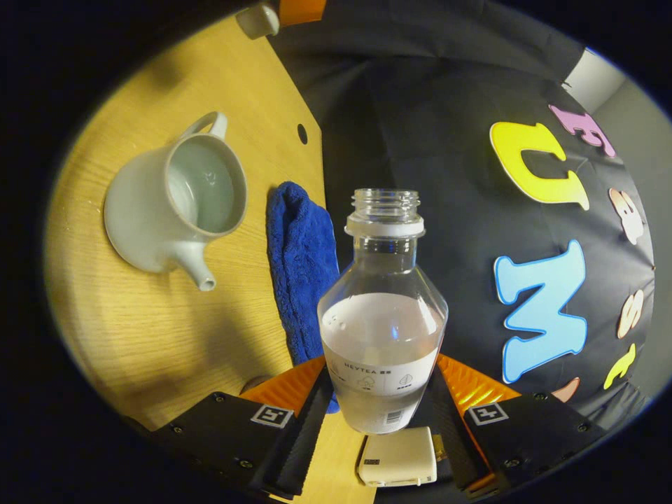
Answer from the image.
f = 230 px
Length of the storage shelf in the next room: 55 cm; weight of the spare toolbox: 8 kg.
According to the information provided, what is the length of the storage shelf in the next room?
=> The storage shelf in the next room is 55 cm long.
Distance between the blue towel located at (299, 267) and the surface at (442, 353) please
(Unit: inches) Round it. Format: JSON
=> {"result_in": 14}
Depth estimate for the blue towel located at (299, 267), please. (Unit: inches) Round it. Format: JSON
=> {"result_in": 11}
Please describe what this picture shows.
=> A gripper holds an open, clear plastic bottle near a wooden table bearing a pale teapot and a blue towel, with colourful letters on a black backdrop.
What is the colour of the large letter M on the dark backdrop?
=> Light blue
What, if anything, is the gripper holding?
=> A clear plastic bottle
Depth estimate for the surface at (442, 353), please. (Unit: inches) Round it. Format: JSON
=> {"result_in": 15}
